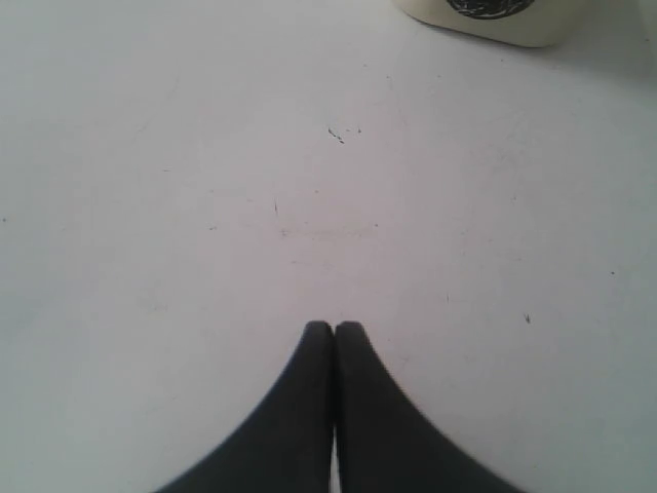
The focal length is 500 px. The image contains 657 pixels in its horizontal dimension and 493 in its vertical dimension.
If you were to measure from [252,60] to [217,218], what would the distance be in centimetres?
13.6

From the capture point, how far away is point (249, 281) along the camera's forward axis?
0.790 ft

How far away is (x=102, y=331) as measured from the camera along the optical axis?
0.22 meters

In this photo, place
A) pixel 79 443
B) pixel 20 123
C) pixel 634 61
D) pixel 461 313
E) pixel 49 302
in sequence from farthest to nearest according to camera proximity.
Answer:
1. pixel 634 61
2. pixel 20 123
3. pixel 461 313
4. pixel 49 302
5. pixel 79 443

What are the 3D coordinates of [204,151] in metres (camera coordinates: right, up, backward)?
(-0.069, 0.041, -0.286)

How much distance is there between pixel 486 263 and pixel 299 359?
19.7 cm

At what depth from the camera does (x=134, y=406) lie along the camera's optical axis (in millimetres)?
200

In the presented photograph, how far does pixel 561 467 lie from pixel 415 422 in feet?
0.57

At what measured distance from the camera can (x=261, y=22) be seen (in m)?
0.37

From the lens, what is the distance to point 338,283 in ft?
0.81

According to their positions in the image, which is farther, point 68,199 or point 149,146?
point 149,146

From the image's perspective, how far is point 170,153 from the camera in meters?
0.28

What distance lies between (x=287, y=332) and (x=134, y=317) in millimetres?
67

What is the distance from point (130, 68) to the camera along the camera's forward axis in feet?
1.05

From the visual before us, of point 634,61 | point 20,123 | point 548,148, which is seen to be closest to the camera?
point 20,123

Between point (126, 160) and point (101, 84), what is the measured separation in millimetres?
66

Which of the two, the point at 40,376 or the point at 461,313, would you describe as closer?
the point at 40,376

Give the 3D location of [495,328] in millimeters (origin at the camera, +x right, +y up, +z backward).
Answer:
(82, -51, -247)

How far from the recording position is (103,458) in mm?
188

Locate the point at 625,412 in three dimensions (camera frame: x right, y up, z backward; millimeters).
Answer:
(136, -86, -232)

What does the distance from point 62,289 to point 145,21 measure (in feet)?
0.69

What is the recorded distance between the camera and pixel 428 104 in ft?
1.13

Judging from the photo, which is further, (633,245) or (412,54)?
(412,54)
